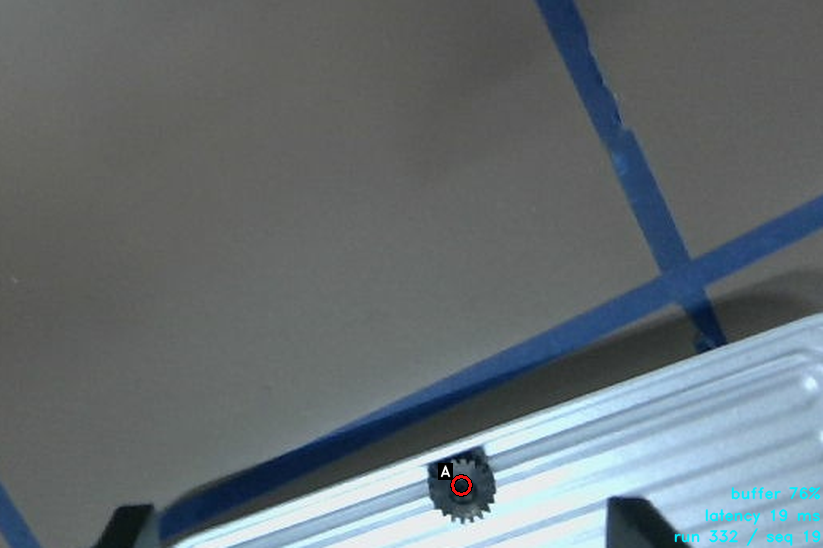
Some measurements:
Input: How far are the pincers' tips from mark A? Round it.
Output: 0.08 meters
